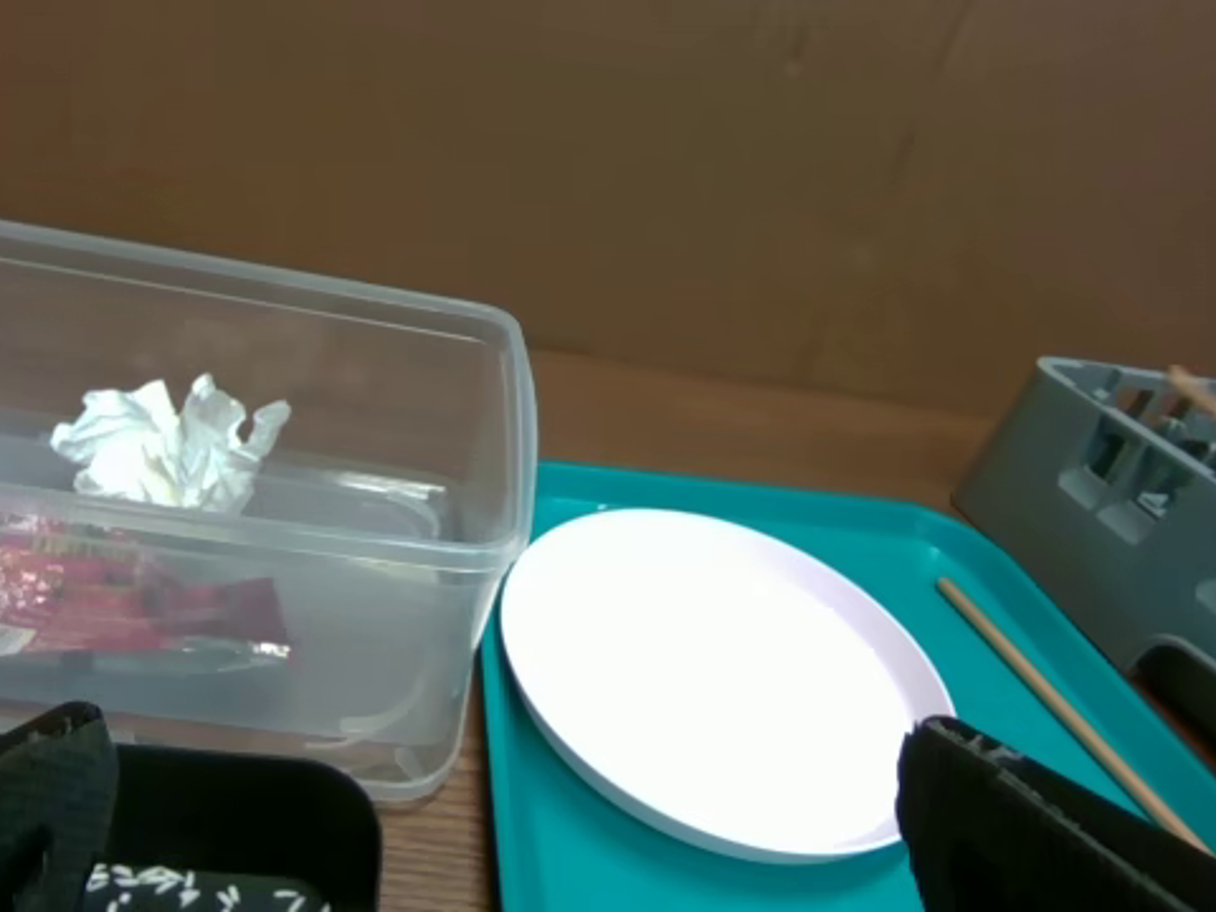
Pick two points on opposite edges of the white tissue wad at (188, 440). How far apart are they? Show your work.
True size ~ 9.2 cm
Edge pixels: (57, 426), (269, 450)
Apparent size = sqrt((269 - 57)**2 + (450 - 426)**2) = 213 px
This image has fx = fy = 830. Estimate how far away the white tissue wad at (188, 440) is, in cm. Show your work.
Depth = focal length * true size / apparent size = 830 * 9.2 / 213 = 35.8 cm
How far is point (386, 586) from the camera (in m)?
0.23
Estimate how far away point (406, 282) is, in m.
0.59
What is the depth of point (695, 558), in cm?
40.1
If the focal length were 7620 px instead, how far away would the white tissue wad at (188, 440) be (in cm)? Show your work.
Depth = focal length * true size / apparent size = 7620 * 9.2 / 213 = 329.1 cm
